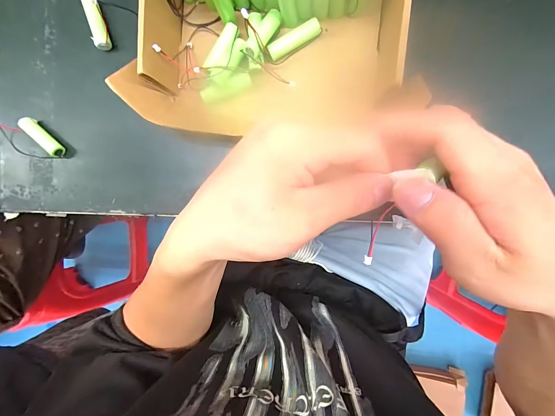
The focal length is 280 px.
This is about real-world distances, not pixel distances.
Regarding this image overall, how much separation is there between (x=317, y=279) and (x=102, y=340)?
0.25 meters

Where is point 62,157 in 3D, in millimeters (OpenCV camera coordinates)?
(-231, -54, 297)

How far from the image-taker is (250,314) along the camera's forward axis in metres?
0.32

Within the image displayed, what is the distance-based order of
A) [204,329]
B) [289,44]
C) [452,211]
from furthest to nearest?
[204,329], [289,44], [452,211]

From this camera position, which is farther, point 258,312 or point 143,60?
point 258,312

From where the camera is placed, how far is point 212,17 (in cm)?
26.8

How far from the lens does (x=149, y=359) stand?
0.742 feet

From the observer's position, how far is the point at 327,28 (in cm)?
25.6

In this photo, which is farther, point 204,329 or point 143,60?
point 204,329

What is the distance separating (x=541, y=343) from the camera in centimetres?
18.1

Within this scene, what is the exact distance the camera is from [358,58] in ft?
0.84

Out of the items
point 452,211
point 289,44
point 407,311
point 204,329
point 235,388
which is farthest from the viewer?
point 407,311

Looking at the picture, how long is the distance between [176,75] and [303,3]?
0.13 metres

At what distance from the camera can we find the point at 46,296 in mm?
687

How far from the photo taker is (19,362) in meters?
0.29

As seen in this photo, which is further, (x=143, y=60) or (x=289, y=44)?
(x=289, y=44)

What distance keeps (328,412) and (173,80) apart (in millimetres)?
297

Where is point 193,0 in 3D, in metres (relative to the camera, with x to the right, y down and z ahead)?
(-0.082, -0.202, 0.269)

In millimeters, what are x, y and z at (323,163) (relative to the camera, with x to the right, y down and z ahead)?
(24, -22, 140)

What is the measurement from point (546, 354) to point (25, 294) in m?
0.83

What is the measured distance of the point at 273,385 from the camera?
0.740 feet

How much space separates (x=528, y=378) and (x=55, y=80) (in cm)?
52.1

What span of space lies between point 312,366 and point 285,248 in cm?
13.0
